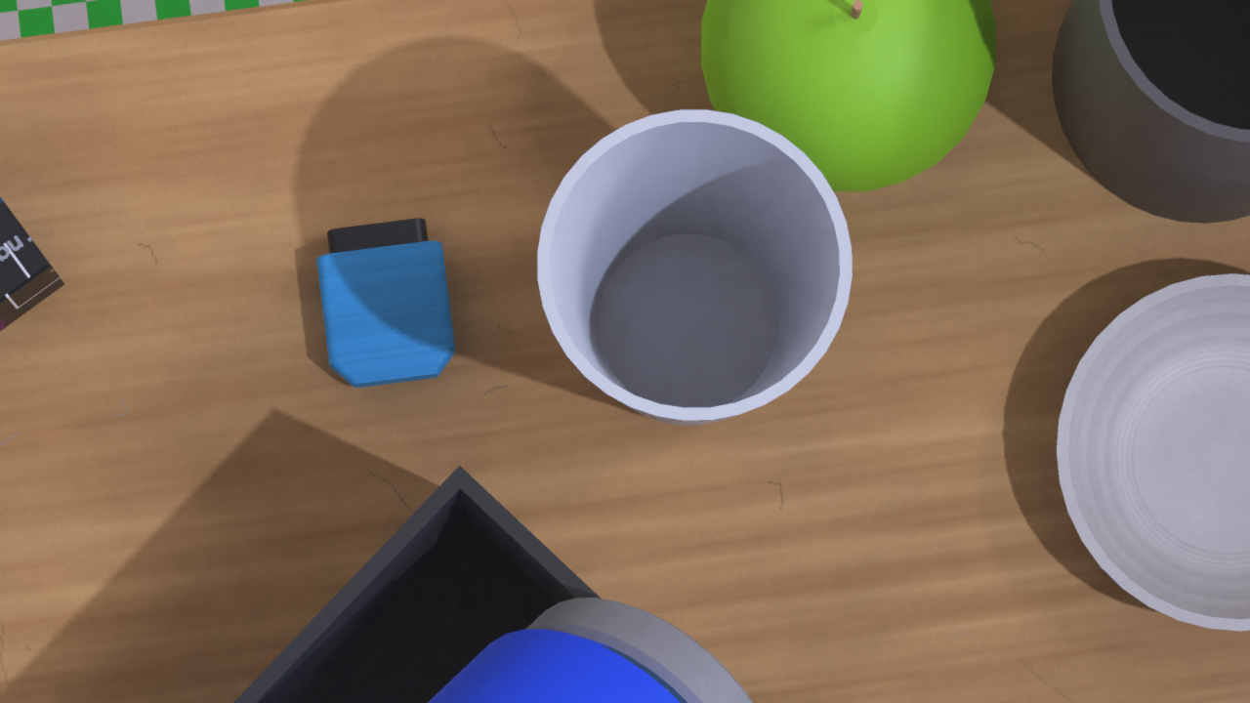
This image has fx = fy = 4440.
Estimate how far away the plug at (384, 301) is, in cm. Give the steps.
Physical size ≈ 4.2 cm
Endpoints: (375, 224), (395, 382)
Size in the image = √((395 − 375)² + (382 − 224)²) = 159 px
Distance = focal length × physical size ÷ size in the image = 4440 × 4.2 ÷ 159 = 117.3 cm
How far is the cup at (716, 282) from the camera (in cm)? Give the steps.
Physical size ≈ 7.5 cm
Endpoints: (572, 167), (817, 362)
Size in the image = √((817 − 572)² + (362 − 167)²) = 313 px
Distance = focal length × physical size ÷ size in the image = 4440 × 7.5 ÷ 313 = 106.4 cm
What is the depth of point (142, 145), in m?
1.17
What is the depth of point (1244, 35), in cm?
116.7
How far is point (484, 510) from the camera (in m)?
1.08
